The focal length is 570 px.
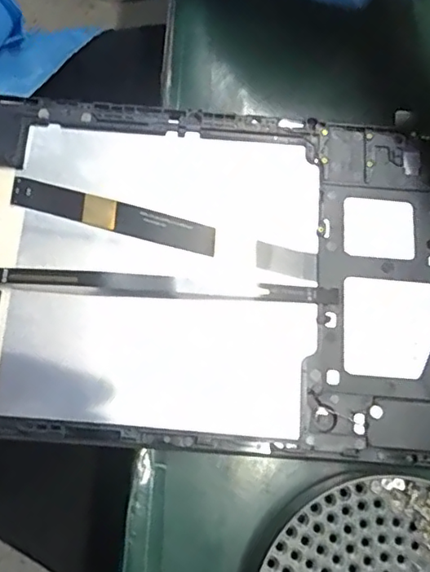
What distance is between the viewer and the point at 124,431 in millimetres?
239

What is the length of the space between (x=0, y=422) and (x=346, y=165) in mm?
190

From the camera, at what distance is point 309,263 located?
25.6 cm

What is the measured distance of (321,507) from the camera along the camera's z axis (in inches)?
9.61

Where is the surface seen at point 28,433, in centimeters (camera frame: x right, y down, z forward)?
(-7.7, 5.9, 23.9)

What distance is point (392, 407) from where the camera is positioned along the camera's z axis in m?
0.25

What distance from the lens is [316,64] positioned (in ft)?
1.01

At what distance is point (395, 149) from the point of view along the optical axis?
0.885 feet

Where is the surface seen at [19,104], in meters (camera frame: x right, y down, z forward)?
(-0.094, -0.088, 0.261)

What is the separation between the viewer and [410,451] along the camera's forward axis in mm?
246

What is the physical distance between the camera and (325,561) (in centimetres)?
24.1

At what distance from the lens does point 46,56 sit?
0.47 metres

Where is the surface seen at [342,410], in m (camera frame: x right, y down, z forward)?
(0.052, 0.050, 0.245)

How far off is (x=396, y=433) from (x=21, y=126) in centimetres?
21.4

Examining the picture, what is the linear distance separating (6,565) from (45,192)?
0.84 metres
